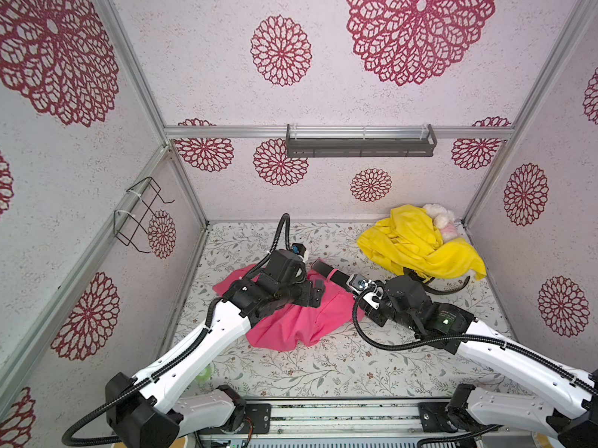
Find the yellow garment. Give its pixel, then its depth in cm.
(409, 239), 101.0 cm
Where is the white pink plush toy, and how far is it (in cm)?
(443, 218), 102.5 cm
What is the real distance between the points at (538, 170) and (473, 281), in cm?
42.1
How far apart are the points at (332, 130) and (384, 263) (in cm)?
51.5
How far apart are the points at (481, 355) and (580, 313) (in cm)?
48.5
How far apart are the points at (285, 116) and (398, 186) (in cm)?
52.0
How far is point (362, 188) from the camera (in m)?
1.162
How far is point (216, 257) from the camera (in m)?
1.109
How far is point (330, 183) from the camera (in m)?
1.136
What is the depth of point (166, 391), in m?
0.401
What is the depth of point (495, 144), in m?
1.006
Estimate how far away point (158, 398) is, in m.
0.392
